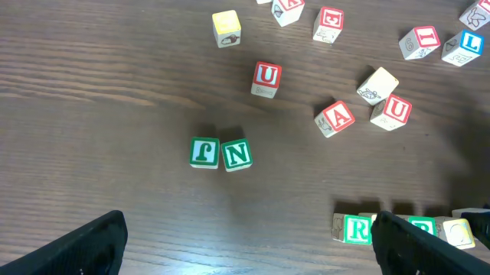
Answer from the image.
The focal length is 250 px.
If something struck the red-lettered cube located at column 334, row 119 on its right as seen in the photo, would the red-lettered cube located at column 334, row 119 move toward the edge or the middle of the frame?
Answer: The middle
Would 'it's to the right of the red-lettered cube located at column 334, row 119' be a correct hint for locating the yellow block located at column 225, row 19 in this photo?
Answer: No
